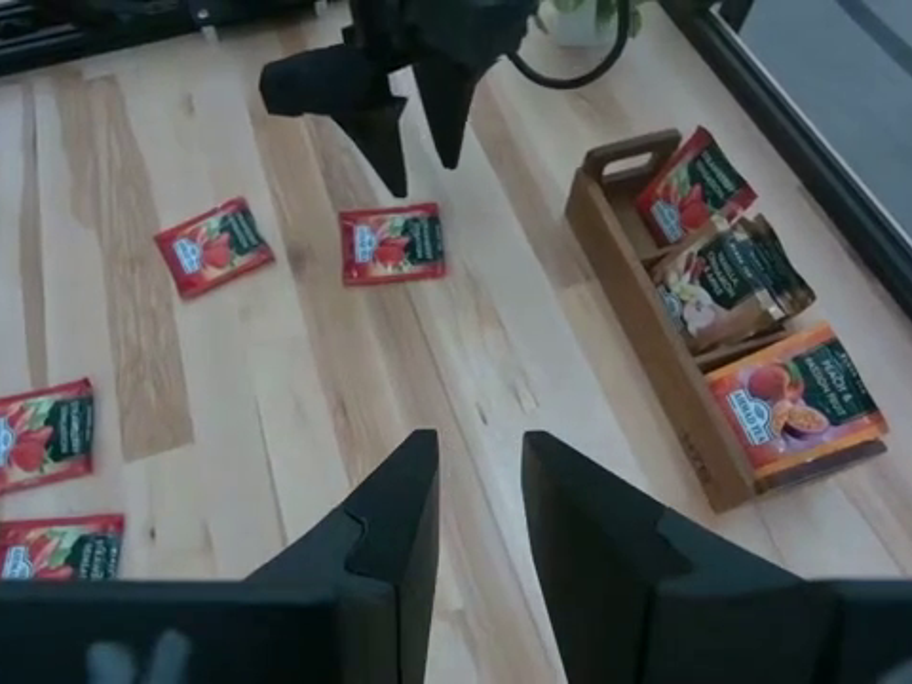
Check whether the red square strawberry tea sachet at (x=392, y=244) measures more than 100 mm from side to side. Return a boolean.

False

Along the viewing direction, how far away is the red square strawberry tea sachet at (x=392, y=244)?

461 mm.

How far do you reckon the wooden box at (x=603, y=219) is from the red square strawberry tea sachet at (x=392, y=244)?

151 mm.

